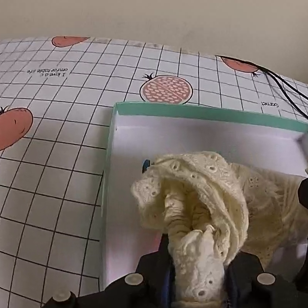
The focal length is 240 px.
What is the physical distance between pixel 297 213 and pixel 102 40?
14.52 inches

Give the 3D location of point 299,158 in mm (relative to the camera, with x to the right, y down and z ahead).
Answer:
(169, 2, 239)

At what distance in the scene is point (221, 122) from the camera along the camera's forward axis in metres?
0.240

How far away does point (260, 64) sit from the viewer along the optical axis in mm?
398

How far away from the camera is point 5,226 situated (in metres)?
0.167

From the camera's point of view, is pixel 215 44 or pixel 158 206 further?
pixel 215 44

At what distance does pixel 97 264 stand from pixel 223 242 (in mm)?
113

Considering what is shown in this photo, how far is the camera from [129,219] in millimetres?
181

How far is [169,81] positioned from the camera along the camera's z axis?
29.9 centimetres

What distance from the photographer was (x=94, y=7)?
35.3cm

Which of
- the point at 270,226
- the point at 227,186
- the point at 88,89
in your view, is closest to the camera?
the point at 227,186

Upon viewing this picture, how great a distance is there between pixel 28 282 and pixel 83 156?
122mm

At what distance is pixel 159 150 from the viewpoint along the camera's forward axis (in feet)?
0.734

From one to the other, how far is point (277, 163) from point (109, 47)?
294 mm

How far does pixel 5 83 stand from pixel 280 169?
375mm

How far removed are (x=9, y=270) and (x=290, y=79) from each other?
0.465 m

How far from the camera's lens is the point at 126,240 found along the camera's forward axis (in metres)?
0.170

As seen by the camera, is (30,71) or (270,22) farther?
(270,22)

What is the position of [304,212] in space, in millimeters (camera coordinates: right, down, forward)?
(122, 47, 160)

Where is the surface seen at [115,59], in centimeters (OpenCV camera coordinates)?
(-6.0, -13.7, 32.3)

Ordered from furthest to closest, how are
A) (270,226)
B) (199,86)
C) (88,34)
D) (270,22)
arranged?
(88,34) → (270,22) → (199,86) → (270,226)

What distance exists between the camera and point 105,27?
379mm

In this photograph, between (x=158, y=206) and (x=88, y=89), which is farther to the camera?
(x=88, y=89)
